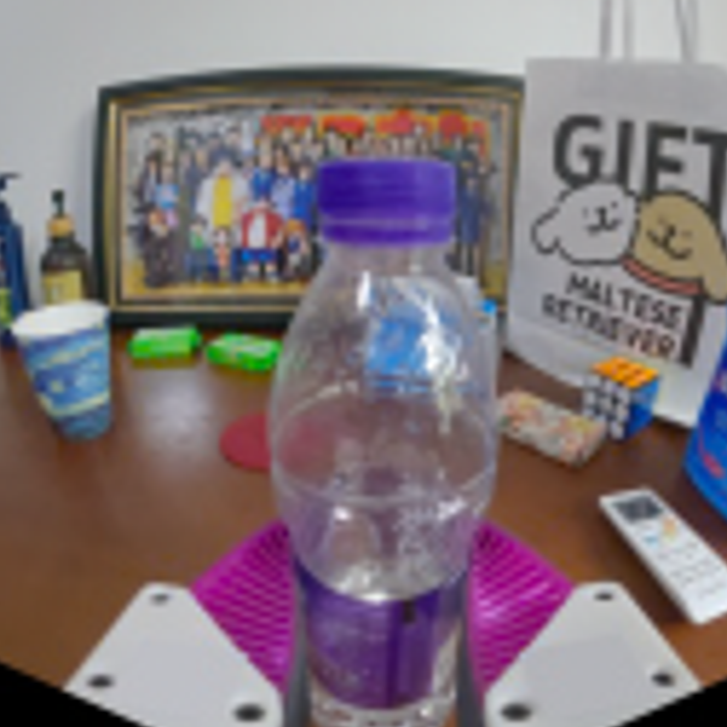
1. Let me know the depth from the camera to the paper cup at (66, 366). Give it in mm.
The camera is 361 millimetres from the paper cup at (66, 366).
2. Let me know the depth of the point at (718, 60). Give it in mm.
628 millimetres or so.
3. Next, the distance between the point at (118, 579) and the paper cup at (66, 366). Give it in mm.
Looks like 184 millimetres.
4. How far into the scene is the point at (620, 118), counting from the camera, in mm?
397 millimetres or so.
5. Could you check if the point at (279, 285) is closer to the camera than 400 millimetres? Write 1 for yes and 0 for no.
0
